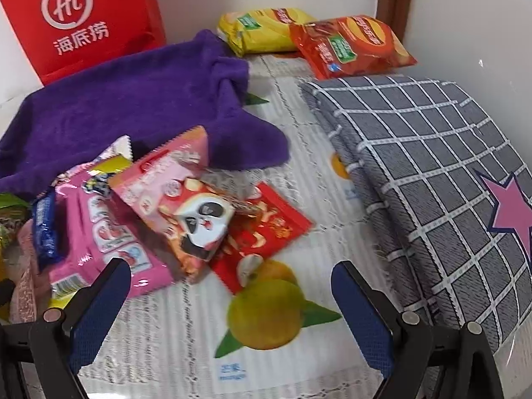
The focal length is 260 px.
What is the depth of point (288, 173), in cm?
22.7
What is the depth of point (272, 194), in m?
0.203
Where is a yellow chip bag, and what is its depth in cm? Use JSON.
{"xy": [262, 26], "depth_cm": 33.0}
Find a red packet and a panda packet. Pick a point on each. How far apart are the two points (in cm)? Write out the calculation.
Red packet: pixel (267, 232), depth: about 17.8 cm
Panda packet: pixel (192, 215), depth: about 15.9 cm
Offset in the image plane: about 5.1 cm
Depth offset = 17.8 - 15.9 = 1.9 cm
Straight-line distance = sqrt(offset in the image plane^2 + depth offset^2) = sqrt(5.1^2 + 1.9^2) = 5.4 cm
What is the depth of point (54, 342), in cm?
5.2
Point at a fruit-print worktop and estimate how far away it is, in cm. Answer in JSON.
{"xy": [182, 367], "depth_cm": 13.9}
